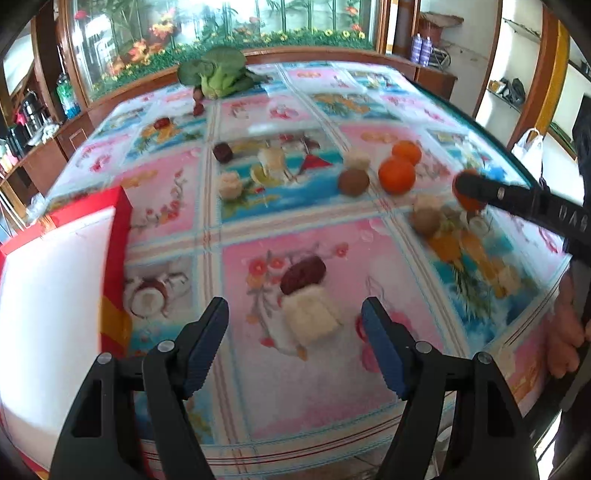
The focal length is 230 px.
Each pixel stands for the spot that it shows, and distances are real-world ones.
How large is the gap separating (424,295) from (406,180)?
0.095 meters

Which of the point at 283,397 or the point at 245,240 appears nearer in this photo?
the point at 283,397

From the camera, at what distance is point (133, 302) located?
12.8 cm

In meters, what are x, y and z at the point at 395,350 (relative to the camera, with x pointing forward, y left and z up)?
(0.071, -0.036, -0.040)

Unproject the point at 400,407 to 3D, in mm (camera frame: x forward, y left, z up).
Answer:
(92, -58, -92)

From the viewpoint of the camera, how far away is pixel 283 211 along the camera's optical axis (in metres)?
0.176

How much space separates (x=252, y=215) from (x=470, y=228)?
0.197 meters

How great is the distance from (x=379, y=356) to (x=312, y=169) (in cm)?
16.9

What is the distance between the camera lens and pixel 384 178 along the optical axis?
0.178 metres

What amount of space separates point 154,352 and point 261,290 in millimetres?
80

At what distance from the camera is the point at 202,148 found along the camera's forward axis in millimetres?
234

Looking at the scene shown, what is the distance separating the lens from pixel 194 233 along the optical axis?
0.535 ft

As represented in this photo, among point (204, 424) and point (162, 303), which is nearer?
point (204, 424)

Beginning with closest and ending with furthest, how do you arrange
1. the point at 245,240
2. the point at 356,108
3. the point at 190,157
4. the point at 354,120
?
the point at 245,240 → the point at 190,157 → the point at 354,120 → the point at 356,108

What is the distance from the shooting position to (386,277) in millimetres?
142

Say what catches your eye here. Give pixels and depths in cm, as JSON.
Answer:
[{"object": "pale cream chunk", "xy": [310, 316], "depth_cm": 11.8}, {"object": "dark red date", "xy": [302, 274], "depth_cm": 13.1}, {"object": "green leafy vegetable", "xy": [216, 73], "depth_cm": 30.2}]

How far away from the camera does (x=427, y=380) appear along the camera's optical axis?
5.4 centimetres

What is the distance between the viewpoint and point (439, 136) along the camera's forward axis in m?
0.275
